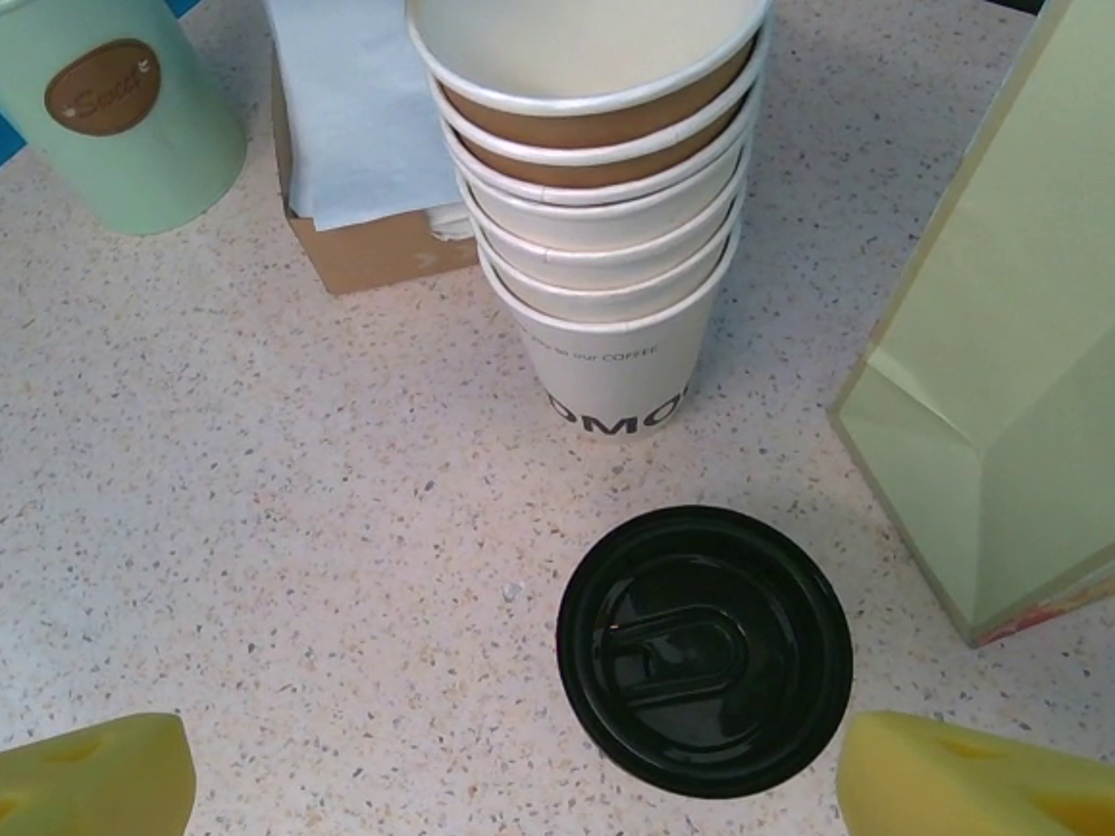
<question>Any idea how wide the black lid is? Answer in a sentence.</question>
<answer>My estimate is 9.1 centimeters.</answer>
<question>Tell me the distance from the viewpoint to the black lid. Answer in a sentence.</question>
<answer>The depth is 25.3 centimeters.</answer>
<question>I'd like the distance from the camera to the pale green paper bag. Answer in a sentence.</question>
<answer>Its depth is about 20.9 centimeters.</answer>
